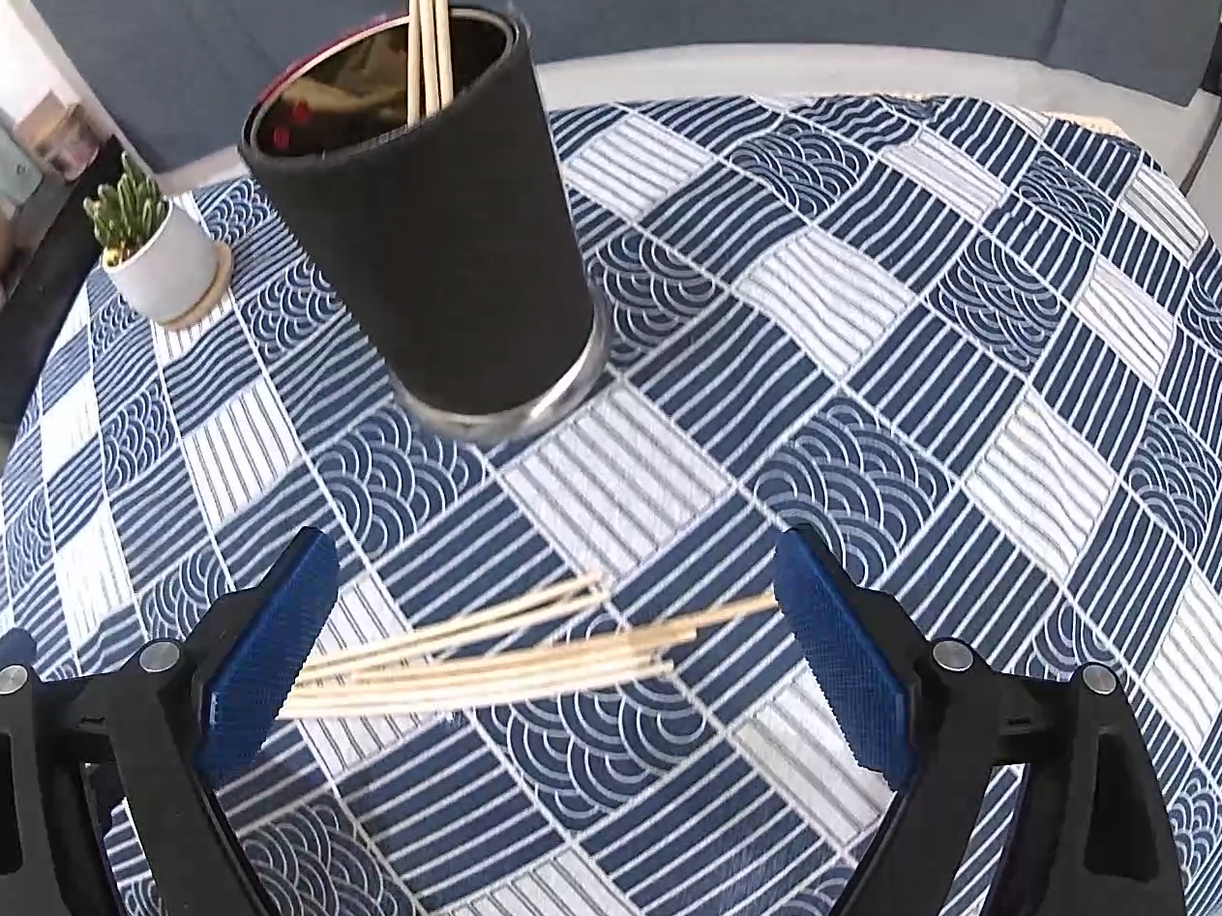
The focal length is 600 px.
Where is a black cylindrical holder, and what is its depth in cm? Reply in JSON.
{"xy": [439, 228], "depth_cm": 18.1}
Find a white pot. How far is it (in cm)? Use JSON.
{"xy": [170, 272], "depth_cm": 34.4}
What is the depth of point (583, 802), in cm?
18.5
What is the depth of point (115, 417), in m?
0.350
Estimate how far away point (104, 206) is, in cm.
30.9
